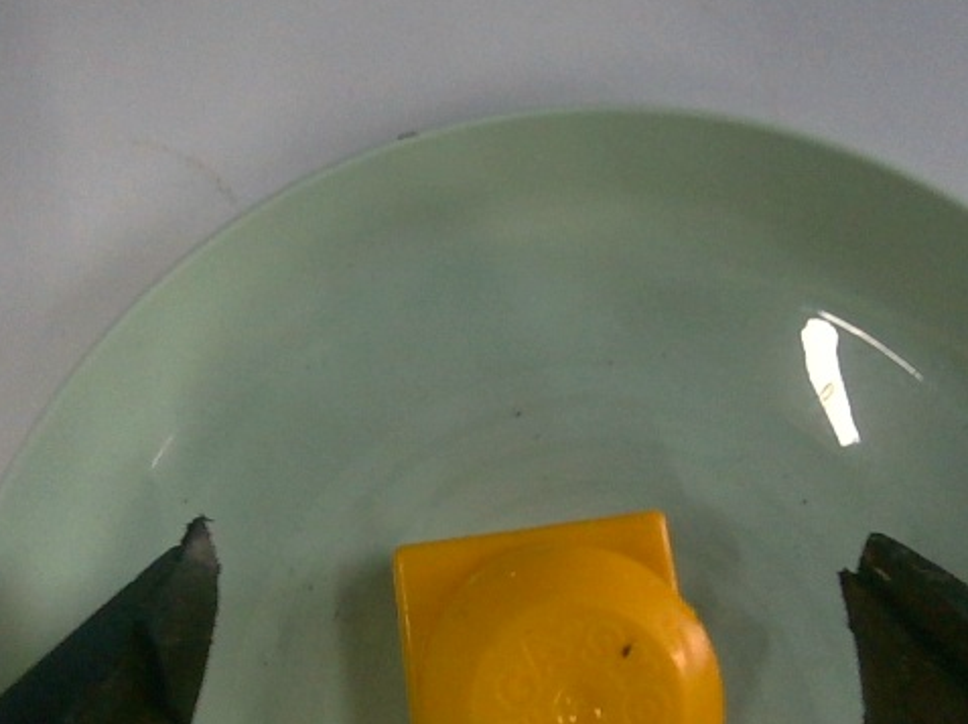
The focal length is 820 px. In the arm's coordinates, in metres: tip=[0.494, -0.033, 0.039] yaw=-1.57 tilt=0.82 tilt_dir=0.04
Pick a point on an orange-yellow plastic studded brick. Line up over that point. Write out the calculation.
Orange-yellow plastic studded brick: pixel (563, 698)
Going straight down, the gripper lands at: (526, 576)
Offset right in the image ~ 0.003 m
Offset up in the image ~ -0.013 m
Image right, in the arm's axes = (cos(yaw), sin(yaw)) = (cos(-1.57), sin(-1.57)) = (0.001, -1.000)
Image up, in the arm's axes = (-sin(yaw), cos(yaw)) = (1.000, 0.001)
Move = offset right * image right + offset up * image up = 0.003 * (0.001, -1.000) + (-0.013) * (1.000, 0.001) = (-0.013, -0.003) m
Target = tip + move = (0.494, -0.033) + (-0.013, -0.003) = (0.481, -0.036) m
Distance to move = sqrt((-0.013)**2 + (-0.003)**2) = 0.013 m
Already lined up (within 0.02 m)? 0.013 < 0.02, so yes
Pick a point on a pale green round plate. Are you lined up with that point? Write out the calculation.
Pale green round plate: pixel (599, 337)
Going straight down, the gripper lands at: (526, 576)
Offset right in the image ~ 0.014 m
Offset up in the image ~ 0.039 m
Image right, in the arm's axes = (cos(yaw), sin(yaw)) = (cos(-1.57), sin(-1.57)) = (0.001, -1.000)
Image up, in the arm's axes = (-sin(yaw), cos(yaw)) = (1.000, 0.001)
Move = offset right * image right + offset up * image up = 0.014 * (0.001, -1.000) + 0.039 * (1.000, 0.001) = (0.039, -0.014) m
Target = tip + move = (0.494, -0.033) + (0.039, -0.014) = (0.533, -0.047) m
Distance to move = sqrt(0.039**2 + (-0.014)**2) = 0.041 m
Lined up (within 0.02 m)? 0.041 >= 0.02, so no
